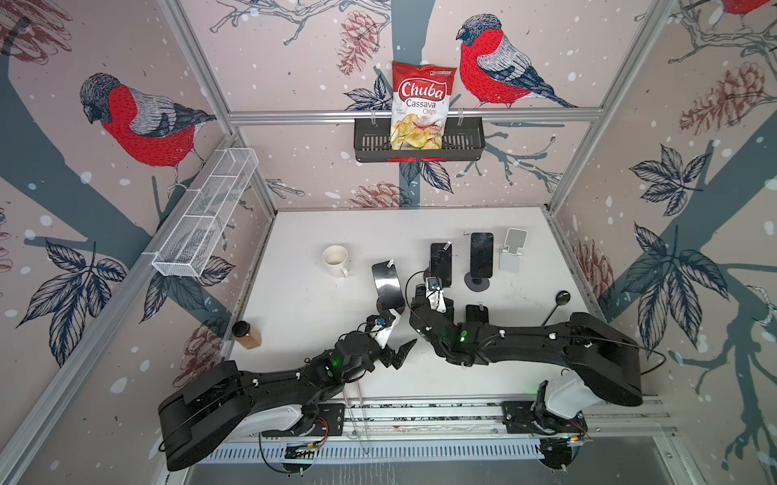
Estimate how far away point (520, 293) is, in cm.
97.5
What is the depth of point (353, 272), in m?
1.05
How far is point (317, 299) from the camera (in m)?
0.96
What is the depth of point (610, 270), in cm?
94.2
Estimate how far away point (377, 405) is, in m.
0.77
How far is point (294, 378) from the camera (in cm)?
56.0
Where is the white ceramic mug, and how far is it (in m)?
(335, 256), 1.002 m
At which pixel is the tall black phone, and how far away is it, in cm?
(481, 260), 94.3 cm
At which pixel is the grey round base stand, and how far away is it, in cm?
(478, 284), 100.1 cm
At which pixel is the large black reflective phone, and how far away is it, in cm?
(385, 277), 87.6 cm
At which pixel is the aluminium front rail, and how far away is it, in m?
(482, 420), 0.758 m
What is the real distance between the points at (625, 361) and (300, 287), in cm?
87.7
